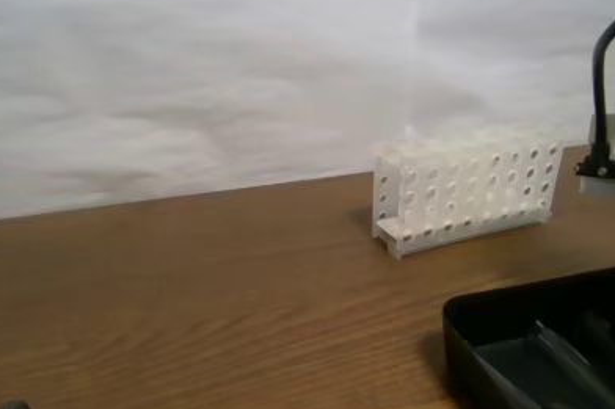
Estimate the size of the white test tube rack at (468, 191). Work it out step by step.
Real size ≈ 18.6 cm
Opposite edges: (373, 205), (560, 158)
Size in the image = √((560 - 373)² + (205 - 158)²) = 193 px
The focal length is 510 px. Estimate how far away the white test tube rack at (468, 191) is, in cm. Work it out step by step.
Depth = focal length × real size / size in the image = 510 × 18.6 / 193 = 49.2 cm
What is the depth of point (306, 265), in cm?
48.1
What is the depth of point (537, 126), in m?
0.673
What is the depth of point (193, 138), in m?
0.602
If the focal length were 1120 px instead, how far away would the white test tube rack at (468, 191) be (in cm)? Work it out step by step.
Depth = focal length × real size / size in the image = 1120 × 18.6 / 193 = 107.9 cm
